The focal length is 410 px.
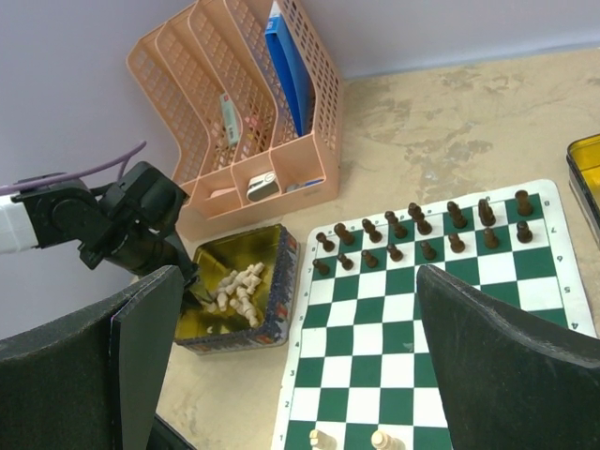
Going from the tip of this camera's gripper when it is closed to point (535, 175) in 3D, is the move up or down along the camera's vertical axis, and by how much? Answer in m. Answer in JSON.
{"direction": "up", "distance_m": 0.077}

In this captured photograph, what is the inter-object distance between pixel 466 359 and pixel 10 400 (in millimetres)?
98

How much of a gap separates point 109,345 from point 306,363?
43.5 cm

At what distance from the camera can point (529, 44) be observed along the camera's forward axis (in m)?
0.625

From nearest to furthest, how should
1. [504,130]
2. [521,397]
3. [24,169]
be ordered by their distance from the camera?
[521,397], [504,130], [24,169]

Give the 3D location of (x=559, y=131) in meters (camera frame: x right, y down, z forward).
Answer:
(0.325, -0.117, 0.506)

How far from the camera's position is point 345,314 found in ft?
1.678

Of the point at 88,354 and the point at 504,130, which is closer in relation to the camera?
the point at 88,354

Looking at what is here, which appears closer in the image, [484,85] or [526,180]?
[526,180]

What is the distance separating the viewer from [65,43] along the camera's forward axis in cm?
71.4

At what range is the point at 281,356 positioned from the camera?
527 millimetres

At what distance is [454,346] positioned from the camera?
0.113 metres

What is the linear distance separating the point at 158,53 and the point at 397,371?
2.428 ft

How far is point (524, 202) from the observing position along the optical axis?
0.452 meters

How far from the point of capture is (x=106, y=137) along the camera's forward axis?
0.786 m

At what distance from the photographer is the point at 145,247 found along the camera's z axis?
0.489 metres

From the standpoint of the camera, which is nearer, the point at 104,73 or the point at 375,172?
the point at 375,172

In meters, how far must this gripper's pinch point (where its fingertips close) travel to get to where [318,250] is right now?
0.453

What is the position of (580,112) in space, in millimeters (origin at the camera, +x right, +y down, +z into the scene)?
(352, -140, 504)

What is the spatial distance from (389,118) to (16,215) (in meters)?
0.551

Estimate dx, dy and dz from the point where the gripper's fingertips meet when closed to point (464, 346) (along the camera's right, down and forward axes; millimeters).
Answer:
(44, 14, -43)

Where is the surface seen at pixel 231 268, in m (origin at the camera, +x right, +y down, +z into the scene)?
(-0.115, 0.072, 0.677)

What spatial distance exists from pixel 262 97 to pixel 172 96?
7.23 inches

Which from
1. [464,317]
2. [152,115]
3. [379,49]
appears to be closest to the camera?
[464,317]

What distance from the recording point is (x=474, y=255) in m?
0.466

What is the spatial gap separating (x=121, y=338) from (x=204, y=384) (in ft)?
1.700

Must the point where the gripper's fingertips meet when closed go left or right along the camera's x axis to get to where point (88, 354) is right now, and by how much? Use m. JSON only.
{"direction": "left", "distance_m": 0.044}
